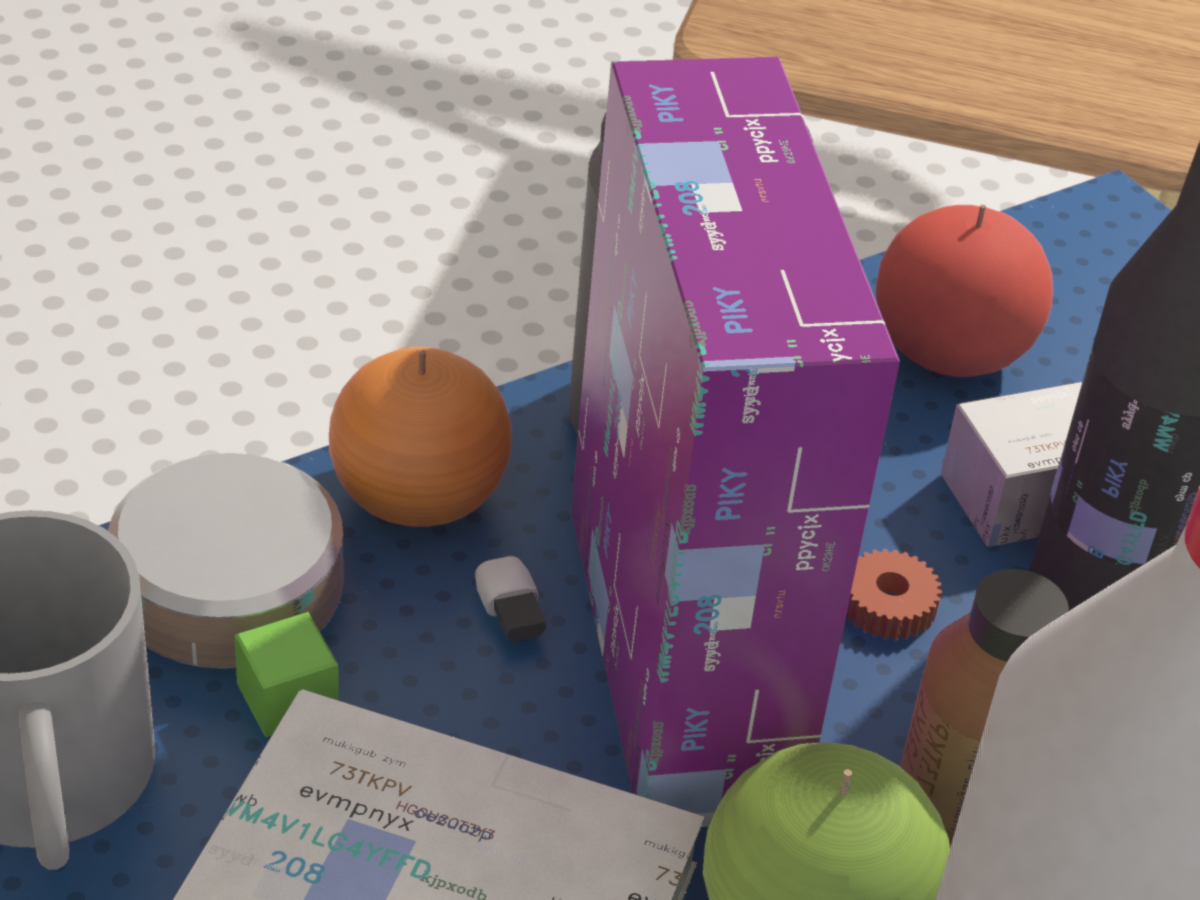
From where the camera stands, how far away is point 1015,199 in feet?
8.077

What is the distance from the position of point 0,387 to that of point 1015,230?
1383mm

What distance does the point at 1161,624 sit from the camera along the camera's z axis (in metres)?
0.484

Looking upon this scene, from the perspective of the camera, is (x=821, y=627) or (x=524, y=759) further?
(x=524, y=759)

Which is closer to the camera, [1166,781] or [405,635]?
[1166,781]

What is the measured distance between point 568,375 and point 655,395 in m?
0.249

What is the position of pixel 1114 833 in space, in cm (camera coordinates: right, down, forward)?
(11.1, 8.3, 49.1)

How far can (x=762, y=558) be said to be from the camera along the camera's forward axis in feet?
2.292

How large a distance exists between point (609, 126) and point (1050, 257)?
346 millimetres

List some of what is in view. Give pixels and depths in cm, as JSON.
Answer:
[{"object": "can", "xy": [229, 552], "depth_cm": 81.9}, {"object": "box", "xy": [722, 423], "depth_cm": 65.7}]

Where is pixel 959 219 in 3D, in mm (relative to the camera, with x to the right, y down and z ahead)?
(150, -96, 946)

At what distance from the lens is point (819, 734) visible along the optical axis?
0.762 meters

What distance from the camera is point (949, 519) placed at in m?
0.910

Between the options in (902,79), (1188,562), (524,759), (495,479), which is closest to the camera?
(1188,562)

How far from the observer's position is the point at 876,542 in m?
0.898

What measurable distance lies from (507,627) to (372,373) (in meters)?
0.110

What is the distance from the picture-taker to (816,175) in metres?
0.716

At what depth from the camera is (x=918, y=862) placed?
27.70 inches
